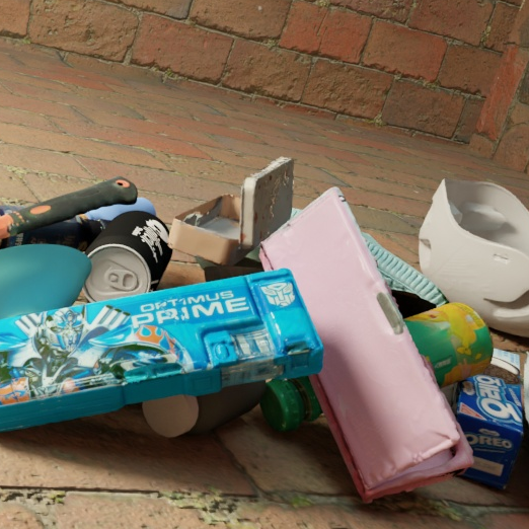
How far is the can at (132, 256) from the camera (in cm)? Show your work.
Endpoints: (127, 212), (127, 296)
Actual size ≈ 8.8 cm
Apparent size = 296 - 212 = 84 px
Focal length ≈ 930 px
Distance from the camera = focal length × actual size / apparent size = 930 × 8.8 / 84 = 97.4 cm
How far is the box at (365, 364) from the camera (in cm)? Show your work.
Endpoints: (292, 219), (425, 486)
Actual size ≈ 23.0 cm
Apparent size = √((425 - 292)² + (486 - 219)²) = 298 px
Distance from the camera = focal length × actual size / apparent size = 930 × 23.0 / 298 = 71.8 cm
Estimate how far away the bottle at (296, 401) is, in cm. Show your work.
Endpoints: (260, 409), (488, 328)
Actual size ≈ 20.7 cm
Apparent size = √((488 - 260)² + (409 - 328)²) = 242 px
Distance from the camera = focal length × actual size / apparent size = 930 × 20.7 / 242 = 79.5 cm
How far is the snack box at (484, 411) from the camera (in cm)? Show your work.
Endpoints: (494, 351), (504, 487)
Actual size ≈ 12.6 cm
Apparent size = √((504 - 494)² + (487 - 351)²) = 136 px
Distance from the camera = focal length × actual size / apparent size = 930 × 12.6 / 136 = 86.2 cm
